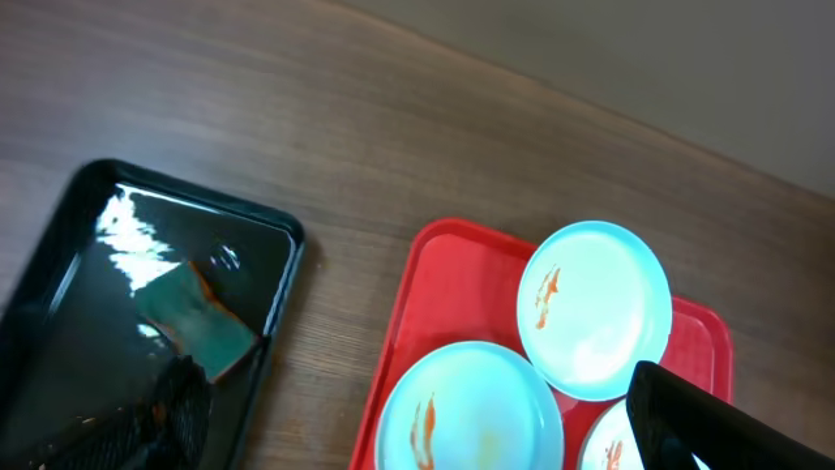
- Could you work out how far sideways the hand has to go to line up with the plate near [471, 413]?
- right by 0.052 meters
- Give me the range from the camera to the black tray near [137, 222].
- 0.366 meters
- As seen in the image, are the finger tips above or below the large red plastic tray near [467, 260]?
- below
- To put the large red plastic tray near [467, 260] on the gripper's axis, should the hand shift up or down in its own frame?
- down
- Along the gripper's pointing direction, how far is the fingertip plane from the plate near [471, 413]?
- 0.220 meters
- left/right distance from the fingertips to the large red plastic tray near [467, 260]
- right by 0.051 meters
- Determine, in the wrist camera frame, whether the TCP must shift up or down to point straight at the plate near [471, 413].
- down
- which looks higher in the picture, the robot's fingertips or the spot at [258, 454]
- the robot's fingertips
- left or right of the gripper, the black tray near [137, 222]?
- left
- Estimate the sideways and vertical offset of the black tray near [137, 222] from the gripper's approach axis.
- left by 0.245 meters, then down by 0.079 meters
